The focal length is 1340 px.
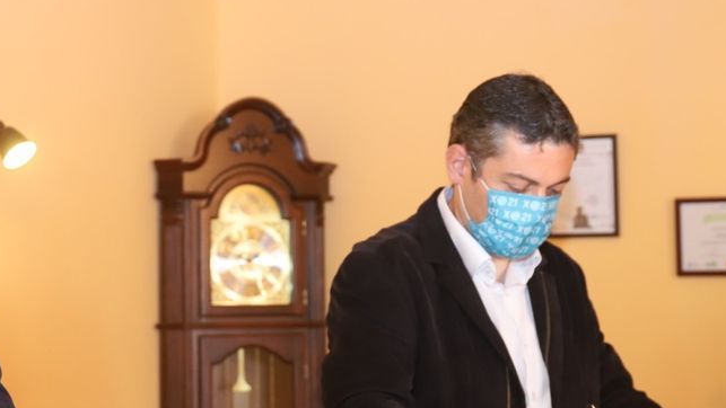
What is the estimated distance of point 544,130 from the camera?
2.37 m

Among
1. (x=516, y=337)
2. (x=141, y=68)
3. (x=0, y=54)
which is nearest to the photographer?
(x=516, y=337)

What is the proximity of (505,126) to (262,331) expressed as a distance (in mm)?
2784

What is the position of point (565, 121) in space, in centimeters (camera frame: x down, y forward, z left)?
(-15, 240, -36)

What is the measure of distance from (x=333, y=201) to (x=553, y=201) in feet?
10.1

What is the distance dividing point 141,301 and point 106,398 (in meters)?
0.41

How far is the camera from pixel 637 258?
5044 mm

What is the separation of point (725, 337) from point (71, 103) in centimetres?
248

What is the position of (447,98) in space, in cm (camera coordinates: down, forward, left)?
(-41, 531, -33)

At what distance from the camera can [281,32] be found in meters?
5.57

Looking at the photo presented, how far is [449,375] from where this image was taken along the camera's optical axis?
7.44 feet

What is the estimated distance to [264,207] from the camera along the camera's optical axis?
512 cm

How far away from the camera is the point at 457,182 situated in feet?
8.09

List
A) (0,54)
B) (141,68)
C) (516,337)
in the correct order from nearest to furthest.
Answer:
(516,337)
(0,54)
(141,68)

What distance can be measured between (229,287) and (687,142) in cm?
177

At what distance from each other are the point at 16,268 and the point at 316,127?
1.61 meters

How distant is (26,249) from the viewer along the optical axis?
4.37m

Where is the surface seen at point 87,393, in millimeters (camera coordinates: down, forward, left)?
(677, 4682, 980)

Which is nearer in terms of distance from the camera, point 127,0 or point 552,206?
point 552,206

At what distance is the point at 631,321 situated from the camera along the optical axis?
5.05 m

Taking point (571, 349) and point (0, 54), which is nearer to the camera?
point (571, 349)

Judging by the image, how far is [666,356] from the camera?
499cm

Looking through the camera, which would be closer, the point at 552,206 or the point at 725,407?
the point at 552,206
